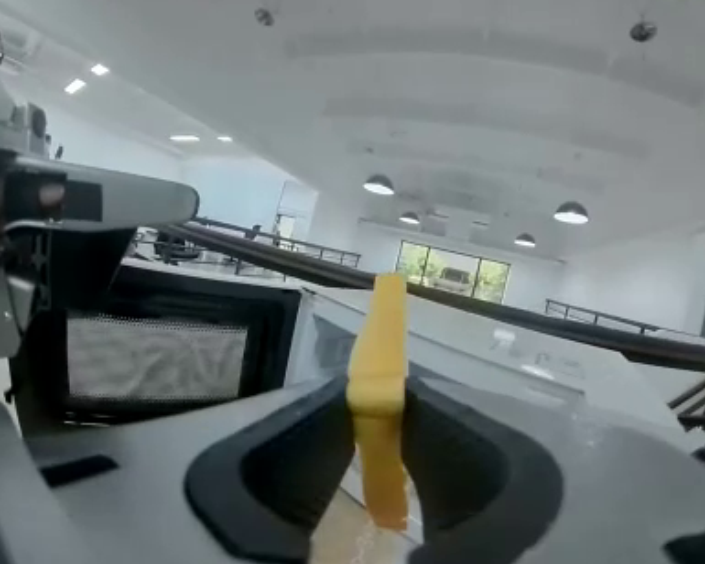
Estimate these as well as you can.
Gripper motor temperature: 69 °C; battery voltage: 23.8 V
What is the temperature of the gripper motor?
The gripper motor temperature is 69 °C.
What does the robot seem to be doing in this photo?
Holding a yellow object in its gripper
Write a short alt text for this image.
Tilted wrist-camera view of a bright indoor space
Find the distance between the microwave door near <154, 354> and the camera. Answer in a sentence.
The microwave door near <154, 354> sits 0.31m from the camera.
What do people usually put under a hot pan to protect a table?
A trivet
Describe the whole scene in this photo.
A gripper with dark fingers holds a yellow object in the foreground, close to what looks like an open microwave with a dark-framed mesh window. Behind it is a large, bright white room with dome-shaped hanging lamps and dark railings. A window in the far wall shows greenery outside.
